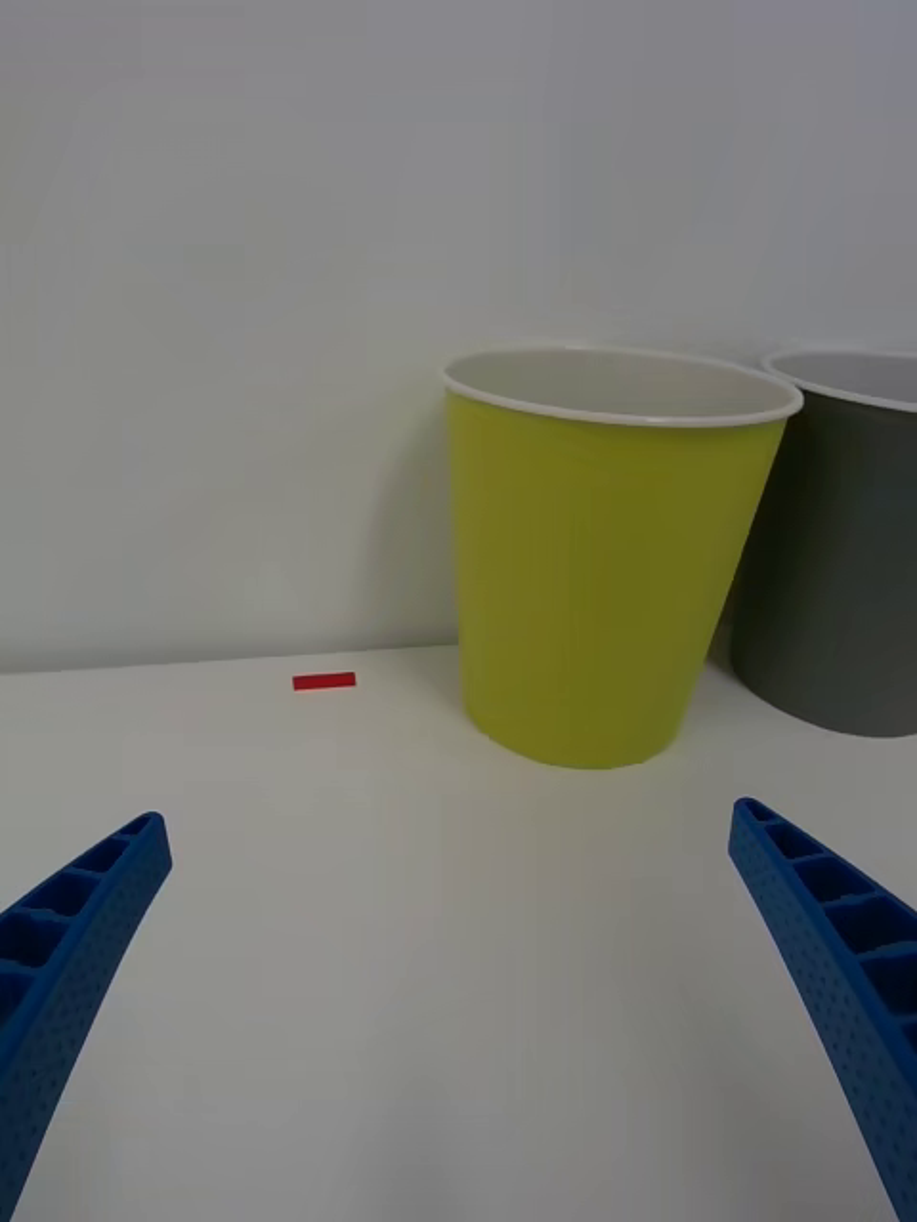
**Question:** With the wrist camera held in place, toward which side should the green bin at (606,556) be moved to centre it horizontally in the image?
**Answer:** Left

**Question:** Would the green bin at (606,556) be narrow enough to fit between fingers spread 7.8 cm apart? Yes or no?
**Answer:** No

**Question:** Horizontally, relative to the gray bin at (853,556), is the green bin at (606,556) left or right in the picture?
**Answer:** Left

